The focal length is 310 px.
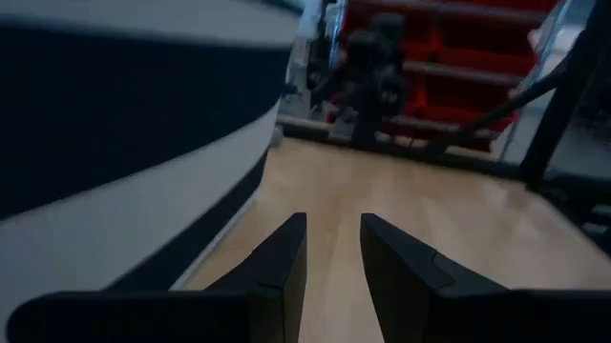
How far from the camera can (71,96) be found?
10.9 cm

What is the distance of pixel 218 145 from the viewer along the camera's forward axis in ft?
0.75

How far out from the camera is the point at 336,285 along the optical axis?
1.022 ft

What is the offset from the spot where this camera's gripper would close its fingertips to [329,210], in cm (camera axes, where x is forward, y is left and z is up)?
(33.9, -2.2, -3.2)

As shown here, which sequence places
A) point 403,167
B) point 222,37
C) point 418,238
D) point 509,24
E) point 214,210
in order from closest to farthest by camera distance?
point 222,37, point 214,210, point 418,238, point 403,167, point 509,24

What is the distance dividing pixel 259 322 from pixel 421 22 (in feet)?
6.84

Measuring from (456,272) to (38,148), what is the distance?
135 mm

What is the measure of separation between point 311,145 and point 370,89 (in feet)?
0.79

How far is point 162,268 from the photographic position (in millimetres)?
216

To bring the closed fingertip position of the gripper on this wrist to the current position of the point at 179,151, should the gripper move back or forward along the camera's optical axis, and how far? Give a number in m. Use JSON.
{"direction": "forward", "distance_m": 0.071}

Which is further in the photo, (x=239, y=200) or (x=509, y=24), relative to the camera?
(x=509, y=24)

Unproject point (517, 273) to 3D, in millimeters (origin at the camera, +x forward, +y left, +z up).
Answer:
(367, -252, -119)

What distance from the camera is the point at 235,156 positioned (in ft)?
0.89

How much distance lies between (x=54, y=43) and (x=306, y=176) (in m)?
0.46

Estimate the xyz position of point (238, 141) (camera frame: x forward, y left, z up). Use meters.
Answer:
(0.265, 0.059, 0.028)

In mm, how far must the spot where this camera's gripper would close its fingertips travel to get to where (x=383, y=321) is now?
34

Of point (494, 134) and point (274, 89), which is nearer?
point (274, 89)

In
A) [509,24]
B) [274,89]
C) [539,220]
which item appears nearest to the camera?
[274,89]

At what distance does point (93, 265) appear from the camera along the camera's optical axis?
149 millimetres

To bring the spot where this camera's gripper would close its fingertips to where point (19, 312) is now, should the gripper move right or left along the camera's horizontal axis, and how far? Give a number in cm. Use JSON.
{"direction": "left", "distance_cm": 4.4}

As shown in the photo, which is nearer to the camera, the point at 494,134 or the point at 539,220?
the point at 539,220

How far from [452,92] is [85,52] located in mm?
2313

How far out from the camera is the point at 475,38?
1.80m

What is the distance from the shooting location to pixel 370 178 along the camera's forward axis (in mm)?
572

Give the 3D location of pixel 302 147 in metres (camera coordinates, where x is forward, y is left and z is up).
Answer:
(0.680, 0.012, 0.060)

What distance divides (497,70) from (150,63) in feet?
7.16

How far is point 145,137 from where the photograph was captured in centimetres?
15.1
